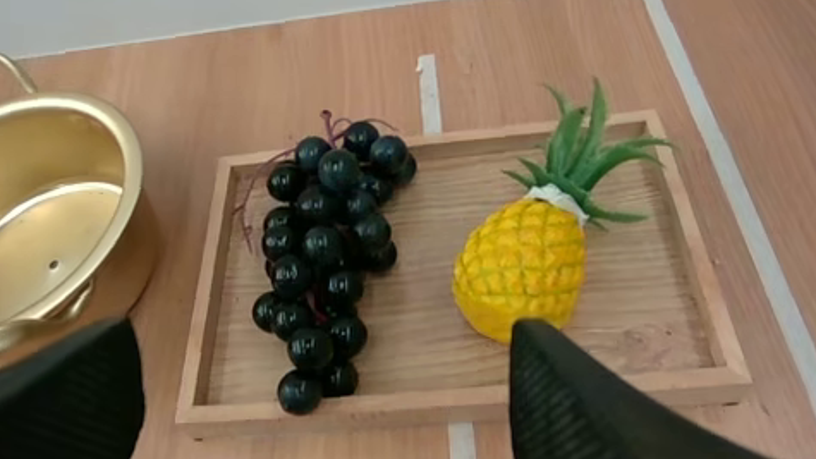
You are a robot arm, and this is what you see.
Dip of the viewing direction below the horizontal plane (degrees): 58
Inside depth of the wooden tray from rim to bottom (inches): 0.6
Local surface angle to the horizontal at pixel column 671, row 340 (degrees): 0
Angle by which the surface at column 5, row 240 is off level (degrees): 5
